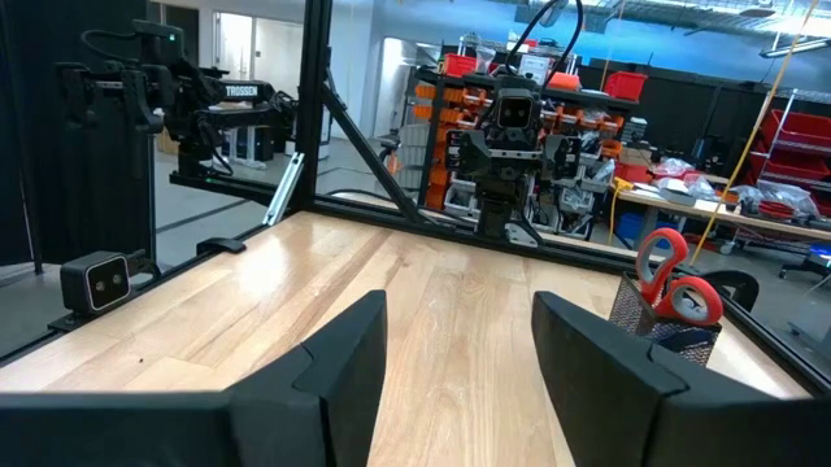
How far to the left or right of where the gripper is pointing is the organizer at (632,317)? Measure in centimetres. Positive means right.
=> 19
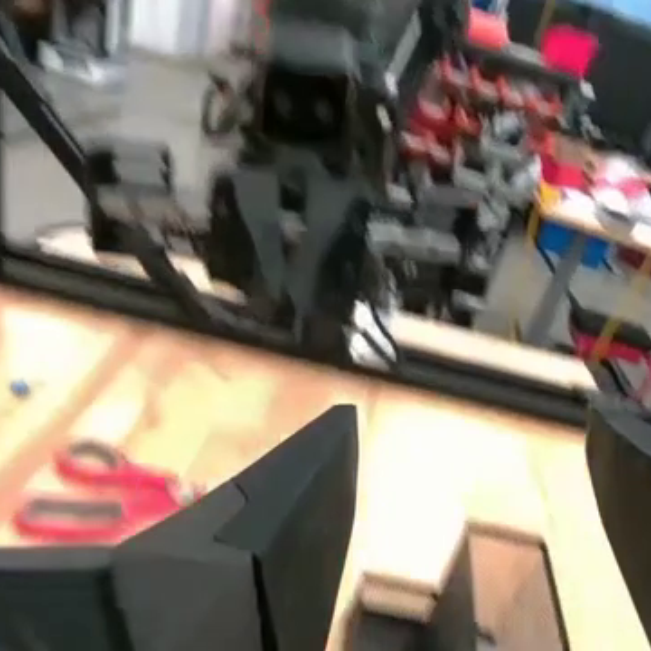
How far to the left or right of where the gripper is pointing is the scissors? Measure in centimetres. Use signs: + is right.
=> -20
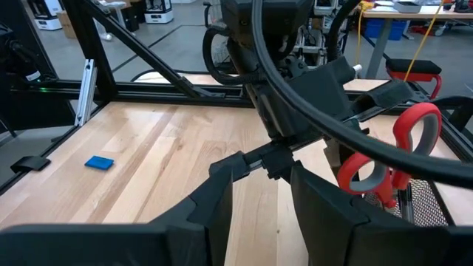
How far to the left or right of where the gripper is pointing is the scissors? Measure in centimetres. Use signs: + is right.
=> 10
